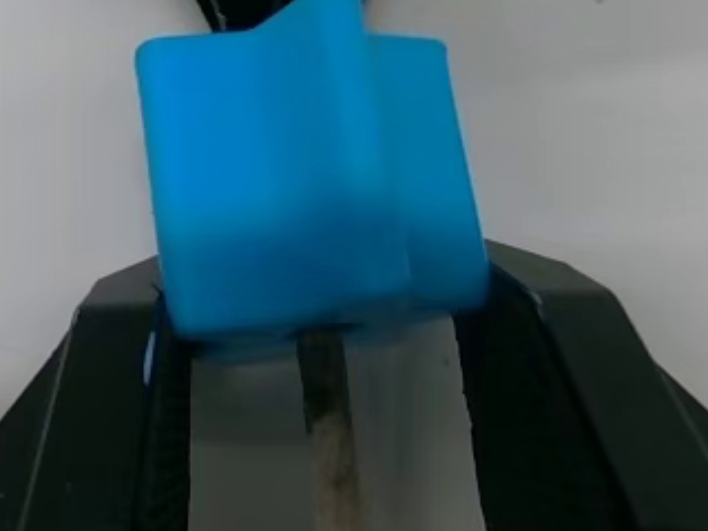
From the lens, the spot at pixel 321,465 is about 8.9 centimetres away.
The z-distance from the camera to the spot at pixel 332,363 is 9.0 centimetres.
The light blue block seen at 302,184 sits 7.6 centimetres from the camera.
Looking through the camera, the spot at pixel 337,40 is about 7.5 centimetres away.
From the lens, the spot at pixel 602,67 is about 11.9 centimetres away.
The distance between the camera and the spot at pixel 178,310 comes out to 7.6 centimetres.
